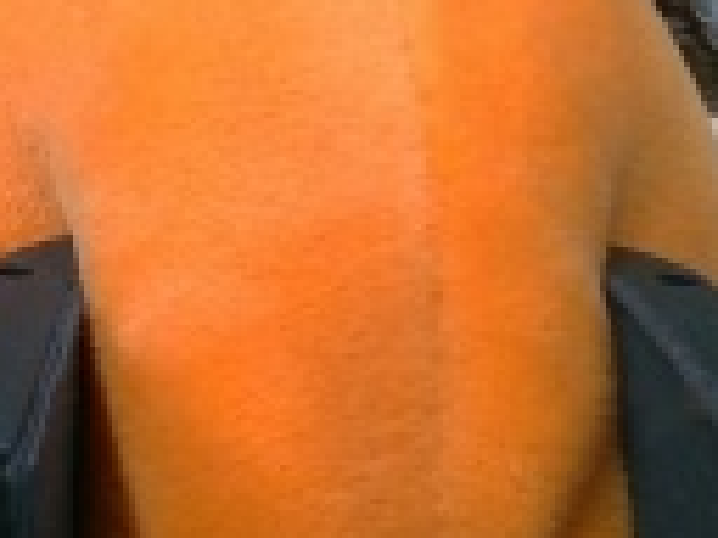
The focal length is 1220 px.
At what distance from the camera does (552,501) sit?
0.082 meters

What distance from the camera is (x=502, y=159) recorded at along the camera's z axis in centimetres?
8.6

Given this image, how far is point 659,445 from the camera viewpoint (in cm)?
8.2

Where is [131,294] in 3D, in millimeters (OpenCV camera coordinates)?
(-16, 2, 83)

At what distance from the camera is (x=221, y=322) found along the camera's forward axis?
0.082 m

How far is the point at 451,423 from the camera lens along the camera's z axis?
8.1cm

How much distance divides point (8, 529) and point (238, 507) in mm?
18

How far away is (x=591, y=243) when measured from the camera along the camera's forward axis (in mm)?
91

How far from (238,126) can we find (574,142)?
25 mm

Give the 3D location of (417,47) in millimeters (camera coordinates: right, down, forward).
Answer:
(4, -16, 87)

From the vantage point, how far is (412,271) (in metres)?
0.083

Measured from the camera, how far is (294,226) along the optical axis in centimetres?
8.3

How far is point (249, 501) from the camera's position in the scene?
0.261 feet

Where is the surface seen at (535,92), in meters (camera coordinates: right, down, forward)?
(0.012, -0.013, 0.090)
